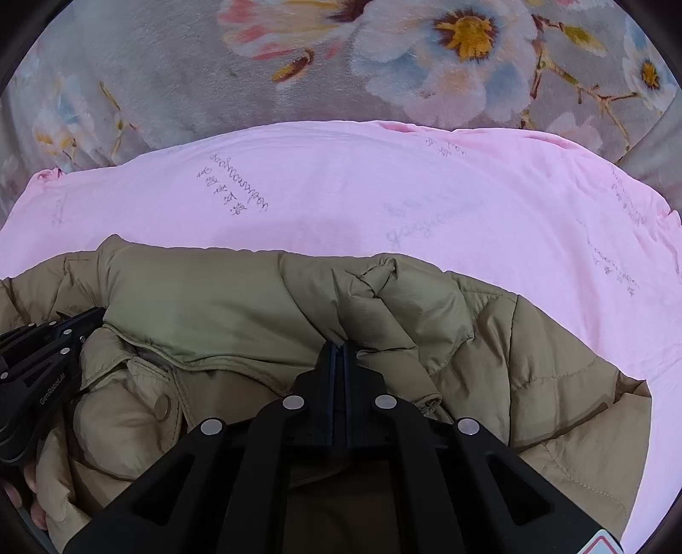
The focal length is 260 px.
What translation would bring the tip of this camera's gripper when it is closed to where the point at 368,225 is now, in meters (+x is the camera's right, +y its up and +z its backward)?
(0.014, 0.074, -0.032)

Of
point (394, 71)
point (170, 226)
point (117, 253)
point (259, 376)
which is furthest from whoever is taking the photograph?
point (394, 71)

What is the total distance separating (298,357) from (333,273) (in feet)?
0.128

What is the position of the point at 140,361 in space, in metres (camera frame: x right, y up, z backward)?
(-0.104, -0.039, -0.102)

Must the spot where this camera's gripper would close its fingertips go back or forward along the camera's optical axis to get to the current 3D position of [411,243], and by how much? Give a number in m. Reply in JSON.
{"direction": "forward", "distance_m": 0.023}

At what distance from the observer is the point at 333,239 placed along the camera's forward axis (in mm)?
155

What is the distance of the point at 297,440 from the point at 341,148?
8.83 inches

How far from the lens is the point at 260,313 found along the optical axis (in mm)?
109

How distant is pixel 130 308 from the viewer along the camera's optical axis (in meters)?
0.106

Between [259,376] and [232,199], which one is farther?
[232,199]

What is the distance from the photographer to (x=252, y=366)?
0.339 feet

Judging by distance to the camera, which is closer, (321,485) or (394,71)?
(321,485)

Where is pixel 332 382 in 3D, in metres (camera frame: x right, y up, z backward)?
(-0.004, -0.033, -0.087)

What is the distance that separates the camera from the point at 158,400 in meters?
0.092

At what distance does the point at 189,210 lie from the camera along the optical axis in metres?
0.179

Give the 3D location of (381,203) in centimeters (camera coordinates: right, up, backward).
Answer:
(2.6, 5.5, -17.3)

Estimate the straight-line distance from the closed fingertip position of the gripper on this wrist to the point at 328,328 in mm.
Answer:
26

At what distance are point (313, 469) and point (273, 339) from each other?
0.056 m

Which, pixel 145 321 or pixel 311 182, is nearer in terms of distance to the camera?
pixel 145 321

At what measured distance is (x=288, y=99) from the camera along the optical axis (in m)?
0.251

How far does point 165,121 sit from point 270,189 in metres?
0.254

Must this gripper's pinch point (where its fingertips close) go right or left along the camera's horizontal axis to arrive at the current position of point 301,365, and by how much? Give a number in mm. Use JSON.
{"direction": "left", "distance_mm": 19}

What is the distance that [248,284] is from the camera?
0.112 meters

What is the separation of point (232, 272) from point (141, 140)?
0.365m

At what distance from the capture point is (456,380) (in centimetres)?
9.8

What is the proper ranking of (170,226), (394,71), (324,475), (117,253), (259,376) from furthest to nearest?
(394,71) > (170,226) > (117,253) > (259,376) > (324,475)

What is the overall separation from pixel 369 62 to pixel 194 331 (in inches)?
11.57
